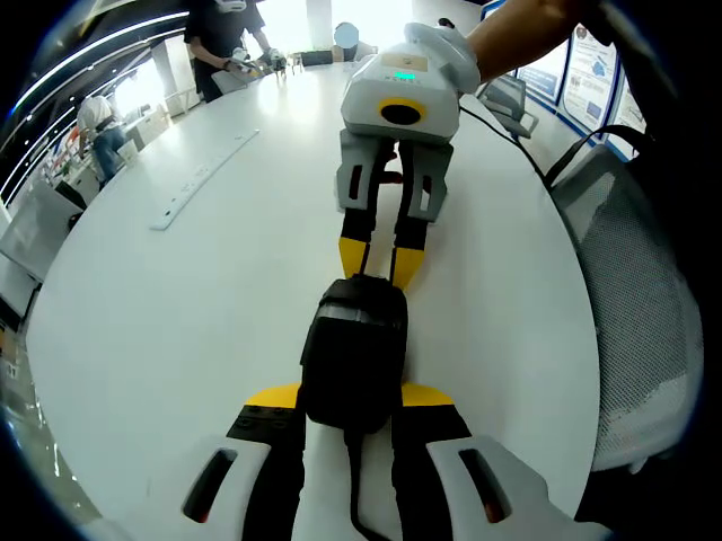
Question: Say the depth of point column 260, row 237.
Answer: Roughly 23.9 centimeters from the viewpoint.

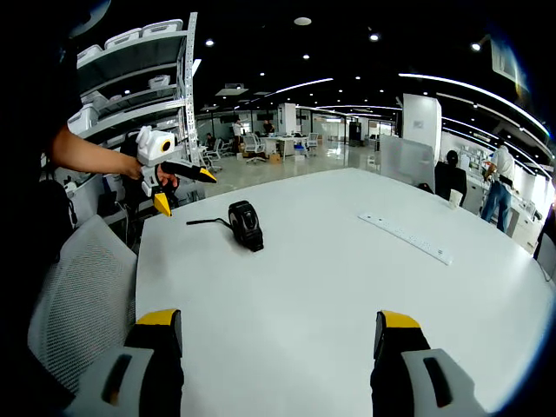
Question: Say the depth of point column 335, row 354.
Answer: Roughly 17.2 centimeters from the viewpoint.

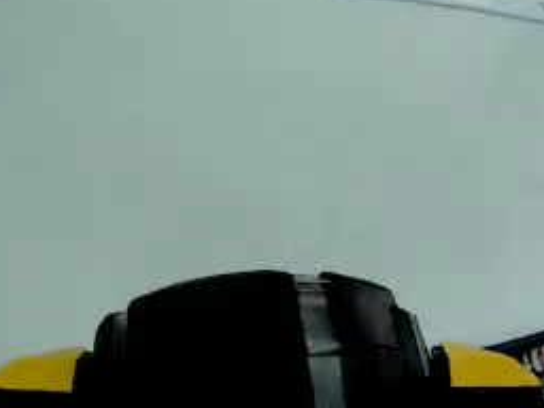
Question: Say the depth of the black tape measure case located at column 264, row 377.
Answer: Roughly 7.5 centimeters from the viewpoint.

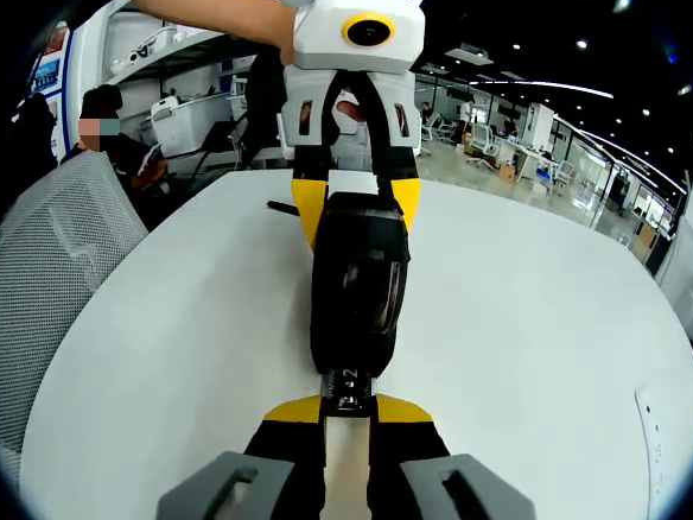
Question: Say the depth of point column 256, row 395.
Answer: Roughly 12.7 centimeters from the viewpoint.

